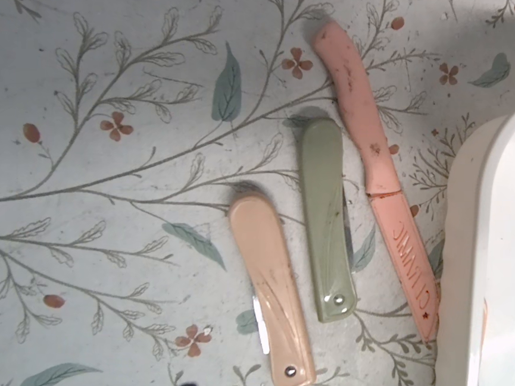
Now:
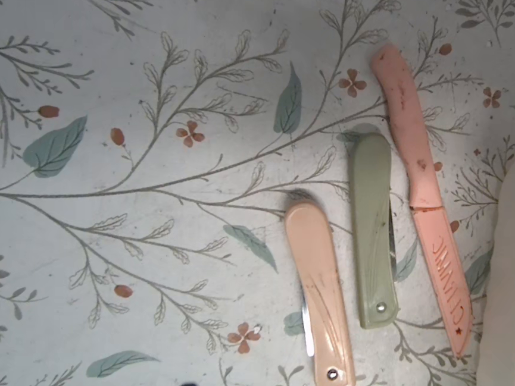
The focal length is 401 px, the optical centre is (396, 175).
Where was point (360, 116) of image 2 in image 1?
[307, 100]
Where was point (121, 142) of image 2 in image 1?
[36, 139]
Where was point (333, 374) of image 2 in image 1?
[291, 371]
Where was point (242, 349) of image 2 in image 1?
[192, 352]
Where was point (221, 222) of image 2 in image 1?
[159, 220]
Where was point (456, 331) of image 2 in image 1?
[423, 316]
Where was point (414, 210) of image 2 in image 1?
[370, 196]
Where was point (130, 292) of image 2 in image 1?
[61, 301]
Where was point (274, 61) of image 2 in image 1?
[207, 42]
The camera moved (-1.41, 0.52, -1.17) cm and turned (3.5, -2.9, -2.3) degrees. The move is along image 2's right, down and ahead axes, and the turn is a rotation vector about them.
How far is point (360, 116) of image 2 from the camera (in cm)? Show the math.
In image 1: (307, 100)
Lens distortion: small
With the camera's turn undone = (307, 100) rotated by (-3.5, 2.9, 2.3) degrees = (331, 123)
Disparity in x = 331 - 360 = -29 px
Pixels from centre = 331 - 396 = -65 px
Depth = (focal length · move right - pixels from centre · move ahead) / disparity = (401 · (-1.41) - (-65) · (-1.17)) / (-29) = (-565.41 - 76.05) / (-29) = -641.46 / (-29) = 22.1 cm
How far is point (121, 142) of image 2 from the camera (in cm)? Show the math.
In image 1: (36, 139)
Lens distortion: small
With the camera's turn undone = (36, 139) rotated by (-3.5, 2.9, 2.3) degrees = (74, 151)
Disparity in x = 74 - 121 = -47 px
Pixels from centre = 74 - 396 = -322 px
Depth = (focal length · move right - pixels from centre · move ahead) / disparity = (401 · (-1.41) - (-322) · (-1.17)) / (-47) = (-565.41 - 376.74) / (-47) = -942.15 / (-47) = 20.0 cm
